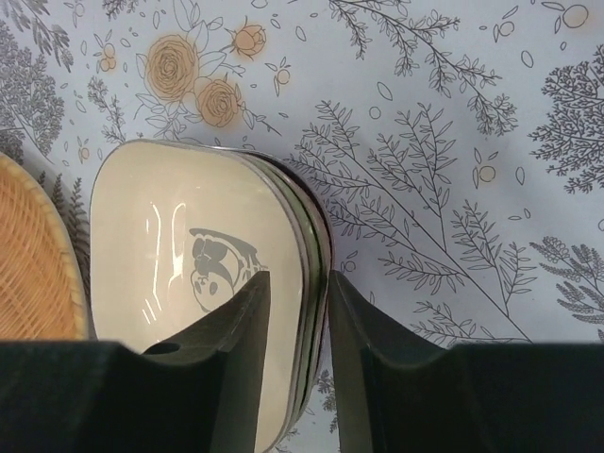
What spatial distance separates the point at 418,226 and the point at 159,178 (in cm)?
13.8

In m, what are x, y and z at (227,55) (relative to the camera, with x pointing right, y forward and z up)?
(-0.043, 0.213, 0.102)

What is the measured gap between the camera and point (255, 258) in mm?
189

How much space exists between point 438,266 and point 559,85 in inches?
3.82

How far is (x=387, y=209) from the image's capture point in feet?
0.64

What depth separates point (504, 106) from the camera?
169mm

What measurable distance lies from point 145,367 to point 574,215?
18.9 cm

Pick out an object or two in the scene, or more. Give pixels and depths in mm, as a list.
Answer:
- cream dish (170, 245): 215 mm

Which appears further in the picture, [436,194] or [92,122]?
[92,122]

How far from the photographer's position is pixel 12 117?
0.930 feet

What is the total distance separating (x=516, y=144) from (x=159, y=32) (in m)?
0.21

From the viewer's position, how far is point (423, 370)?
4.1cm

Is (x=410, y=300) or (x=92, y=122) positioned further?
(x=92, y=122)

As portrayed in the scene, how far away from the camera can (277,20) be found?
20.0 cm

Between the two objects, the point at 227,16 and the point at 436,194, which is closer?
the point at 436,194

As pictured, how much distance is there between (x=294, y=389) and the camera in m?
0.17

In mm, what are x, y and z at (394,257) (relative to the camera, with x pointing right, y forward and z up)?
(49, 197, -14)

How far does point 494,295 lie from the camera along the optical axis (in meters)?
0.18
